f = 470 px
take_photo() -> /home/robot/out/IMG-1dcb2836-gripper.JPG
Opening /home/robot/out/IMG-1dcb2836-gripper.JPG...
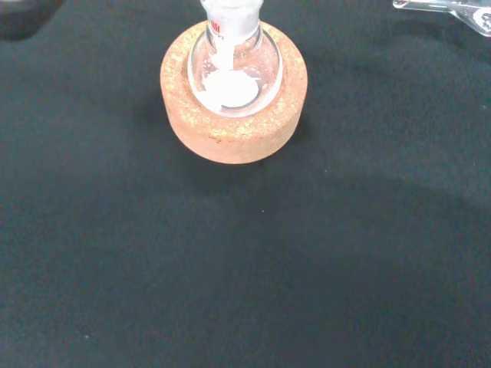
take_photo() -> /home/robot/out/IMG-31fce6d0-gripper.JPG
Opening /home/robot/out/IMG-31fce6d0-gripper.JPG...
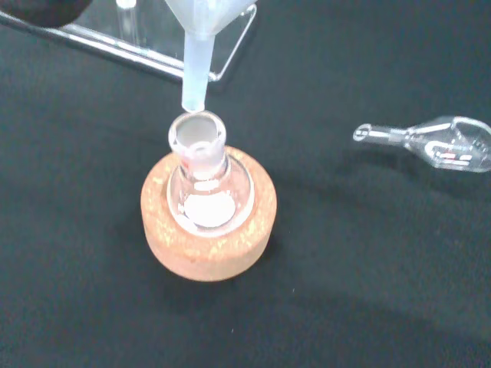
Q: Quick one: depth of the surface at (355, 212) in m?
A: 0.314 meters
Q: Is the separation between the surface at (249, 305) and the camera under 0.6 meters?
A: Yes
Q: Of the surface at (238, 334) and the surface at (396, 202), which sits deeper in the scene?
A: The surface at (396, 202)
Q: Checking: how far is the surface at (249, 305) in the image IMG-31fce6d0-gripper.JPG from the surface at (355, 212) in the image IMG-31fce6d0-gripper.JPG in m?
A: 0.097 meters
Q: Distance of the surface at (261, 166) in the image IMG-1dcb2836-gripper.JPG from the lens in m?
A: 0.264 meters
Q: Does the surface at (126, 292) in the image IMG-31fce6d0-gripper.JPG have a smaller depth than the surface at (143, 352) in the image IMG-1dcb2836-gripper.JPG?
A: No
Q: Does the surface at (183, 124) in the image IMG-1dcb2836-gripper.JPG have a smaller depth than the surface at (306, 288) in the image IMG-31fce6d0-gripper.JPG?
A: Yes
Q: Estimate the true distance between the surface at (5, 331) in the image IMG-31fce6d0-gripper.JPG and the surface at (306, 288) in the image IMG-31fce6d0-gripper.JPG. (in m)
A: 0.166 meters
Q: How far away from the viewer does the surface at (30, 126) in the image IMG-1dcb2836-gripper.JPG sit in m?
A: 0.265 meters
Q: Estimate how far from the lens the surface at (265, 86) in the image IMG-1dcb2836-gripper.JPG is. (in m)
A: 0.241 meters
